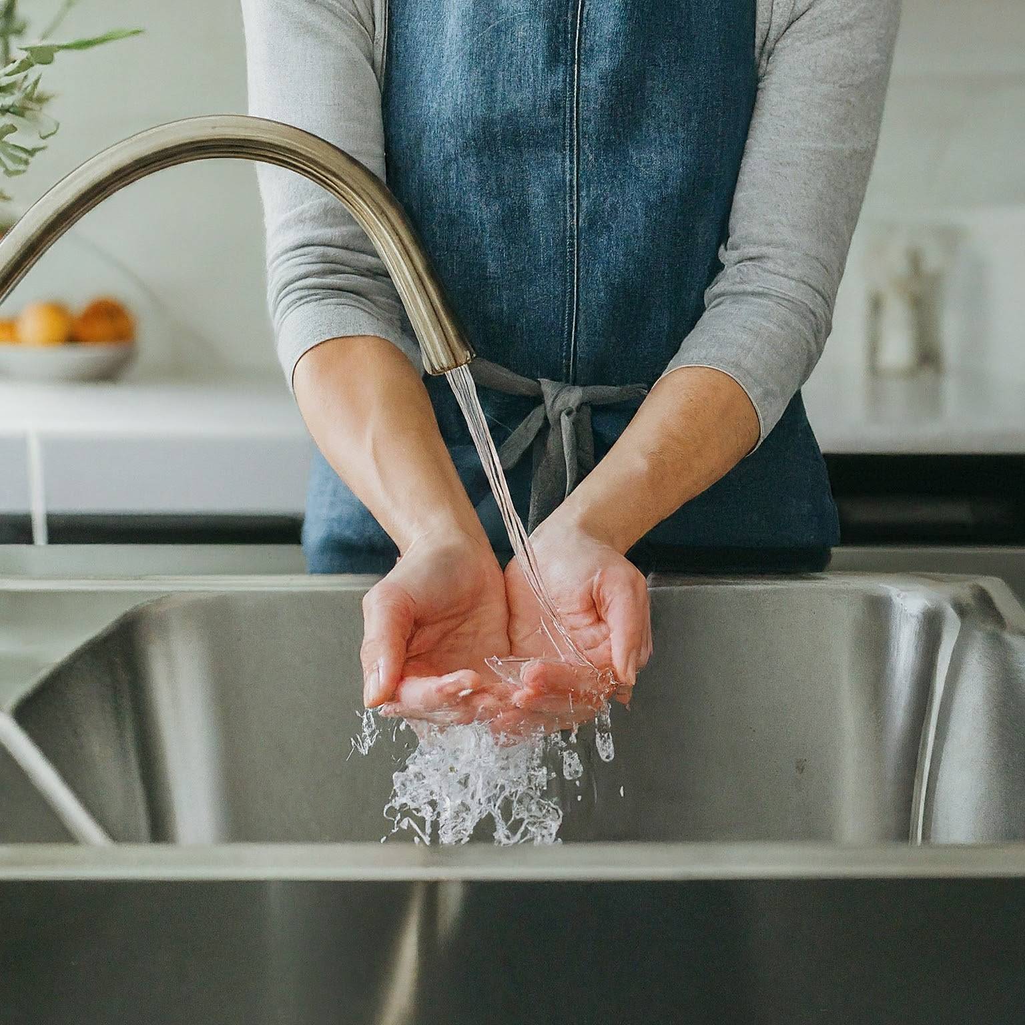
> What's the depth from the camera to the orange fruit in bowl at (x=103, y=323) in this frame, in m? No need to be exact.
2.1
